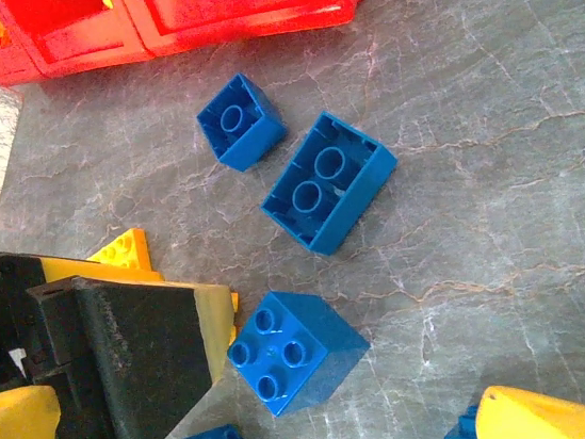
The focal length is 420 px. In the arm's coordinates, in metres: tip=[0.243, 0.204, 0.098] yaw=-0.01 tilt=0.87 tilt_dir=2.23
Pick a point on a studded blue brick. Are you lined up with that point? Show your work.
Studded blue brick: at (295, 353)
Spot straight below the gripper: (397, 375)
Gap right in the image ≈ -0.021 m
Gap up in the image ≈ 0.010 m
Image right, in the arm's axes = (cos(yaw), sin(yaw)) = (cos(-0.01), sin(-0.01)) = (1.000, -0.010)
Image up, in the arm's axes = (-sin(yaw), cos(yaw)) = (0.010, 1.000)
Move = gap right × image right + gap up × image up = -0.021 × (1.000, -0.010) + 0.010 × (0.010, 1.000) = (-0.021, 0.010) m
Target = tip + move = (0.243, 0.204) + (-0.021, 0.010) = (0.222, 0.214) m
Length of the move = √((-0.021)² + 0.010²) = 0.023 m
Lined up (within 0.02 m)? 0.023 ≥ 0.02, so no
